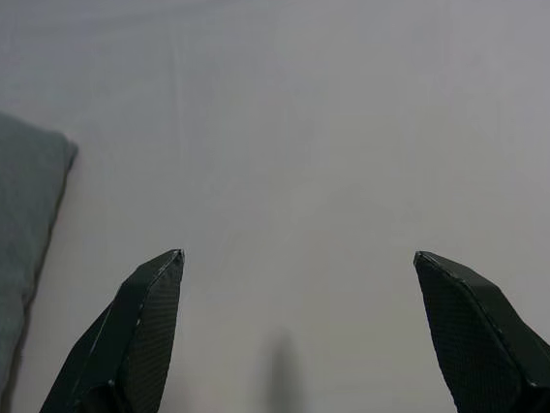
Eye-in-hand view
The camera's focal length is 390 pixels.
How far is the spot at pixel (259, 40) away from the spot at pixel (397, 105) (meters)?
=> approximately 0.195 meters
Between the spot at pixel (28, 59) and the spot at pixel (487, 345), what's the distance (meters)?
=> approximately 0.614 meters
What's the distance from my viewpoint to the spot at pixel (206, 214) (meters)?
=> approximately 0.303 meters
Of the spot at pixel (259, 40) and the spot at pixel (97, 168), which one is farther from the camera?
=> the spot at pixel (259, 40)
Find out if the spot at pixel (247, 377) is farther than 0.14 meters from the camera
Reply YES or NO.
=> YES
